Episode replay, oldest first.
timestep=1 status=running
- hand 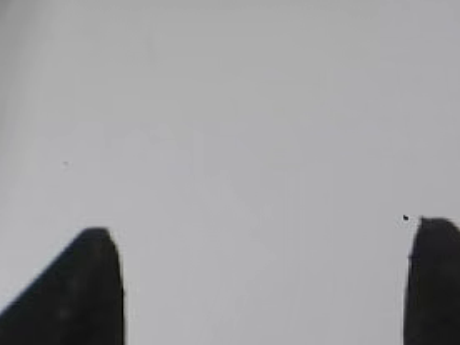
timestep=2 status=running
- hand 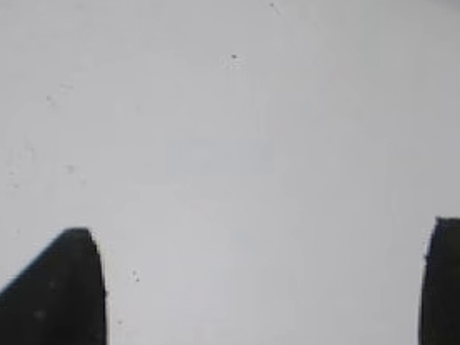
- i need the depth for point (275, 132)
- 412 millimetres
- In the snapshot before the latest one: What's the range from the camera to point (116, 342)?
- 116 millimetres
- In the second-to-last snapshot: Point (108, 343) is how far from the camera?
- 112 millimetres
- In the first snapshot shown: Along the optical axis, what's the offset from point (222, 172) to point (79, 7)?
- 63 millimetres
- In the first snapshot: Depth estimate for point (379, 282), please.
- 360 millimetres
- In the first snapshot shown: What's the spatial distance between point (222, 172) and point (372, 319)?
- 99 millimetres
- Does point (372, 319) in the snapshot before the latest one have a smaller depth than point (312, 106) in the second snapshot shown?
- yes
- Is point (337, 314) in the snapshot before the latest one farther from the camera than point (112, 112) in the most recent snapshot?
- no
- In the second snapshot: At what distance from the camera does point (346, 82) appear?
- 431 millimetres
